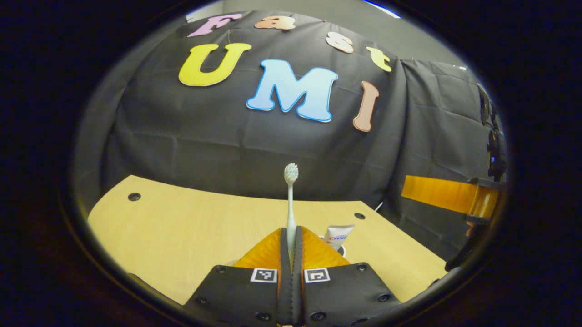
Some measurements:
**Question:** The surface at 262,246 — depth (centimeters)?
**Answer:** Roughly 9.6cm

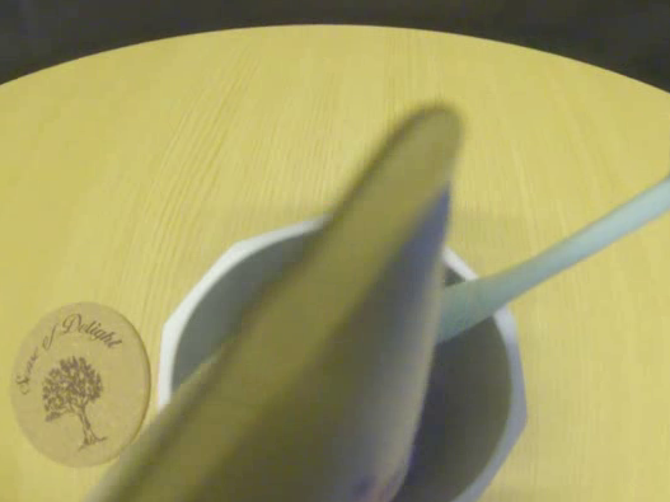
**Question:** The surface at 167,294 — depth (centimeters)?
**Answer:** Roughly 17.7cm

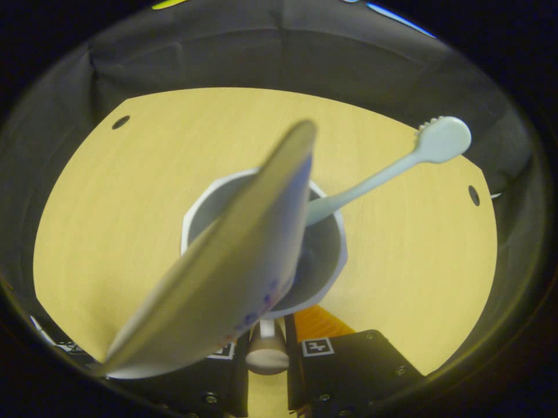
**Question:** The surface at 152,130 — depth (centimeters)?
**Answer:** Roughly 24.4cm

